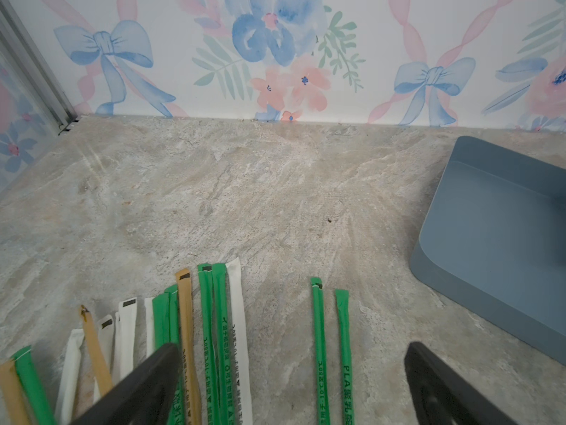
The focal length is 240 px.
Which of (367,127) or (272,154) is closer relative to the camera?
(272,154)

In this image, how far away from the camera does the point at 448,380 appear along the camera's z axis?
69mm

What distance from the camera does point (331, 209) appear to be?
314mm

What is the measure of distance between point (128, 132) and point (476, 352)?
550mm

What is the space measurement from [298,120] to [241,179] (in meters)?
0.20

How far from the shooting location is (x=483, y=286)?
0.24 metres

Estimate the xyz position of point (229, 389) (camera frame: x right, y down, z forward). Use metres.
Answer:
(-0.041, 0.128, 0.185)

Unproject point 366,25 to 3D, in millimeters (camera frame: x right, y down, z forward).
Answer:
(133, -278, 374)

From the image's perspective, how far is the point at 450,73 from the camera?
422 millimetres

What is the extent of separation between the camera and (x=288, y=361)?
0.667ft

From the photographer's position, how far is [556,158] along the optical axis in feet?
1.33

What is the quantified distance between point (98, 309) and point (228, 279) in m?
0.12

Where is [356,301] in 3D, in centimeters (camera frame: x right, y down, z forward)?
(7.4, 8.4, 23.5)

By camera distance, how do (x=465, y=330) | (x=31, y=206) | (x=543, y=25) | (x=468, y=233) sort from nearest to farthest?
1. (x=465, y=330)
2. (x=468, y=233)
3. (x=31, y=206)
4. (x=543, y=25)

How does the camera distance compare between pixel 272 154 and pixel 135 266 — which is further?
pixel 272 154

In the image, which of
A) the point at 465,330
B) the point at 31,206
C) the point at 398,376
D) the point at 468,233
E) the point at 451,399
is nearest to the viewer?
the point at 451,399

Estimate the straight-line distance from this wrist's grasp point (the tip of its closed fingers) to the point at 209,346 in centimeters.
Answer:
14.1

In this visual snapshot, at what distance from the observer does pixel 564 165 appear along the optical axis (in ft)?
1.28

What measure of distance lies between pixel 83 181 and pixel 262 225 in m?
0.26

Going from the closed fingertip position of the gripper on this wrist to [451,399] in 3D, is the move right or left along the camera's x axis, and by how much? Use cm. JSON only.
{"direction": "right", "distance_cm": 4.3}

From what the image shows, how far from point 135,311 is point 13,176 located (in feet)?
1.13

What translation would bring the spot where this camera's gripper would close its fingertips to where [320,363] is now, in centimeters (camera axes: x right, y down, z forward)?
(2.7, 6.7, 10.2)

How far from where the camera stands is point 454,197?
0.33m

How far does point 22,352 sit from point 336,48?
1.661ft

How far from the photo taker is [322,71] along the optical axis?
41.8 centimetres

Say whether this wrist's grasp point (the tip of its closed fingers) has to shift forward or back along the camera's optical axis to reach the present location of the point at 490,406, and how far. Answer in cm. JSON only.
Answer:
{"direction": "back", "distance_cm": 3.5}

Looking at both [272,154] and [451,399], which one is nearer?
[451,399]
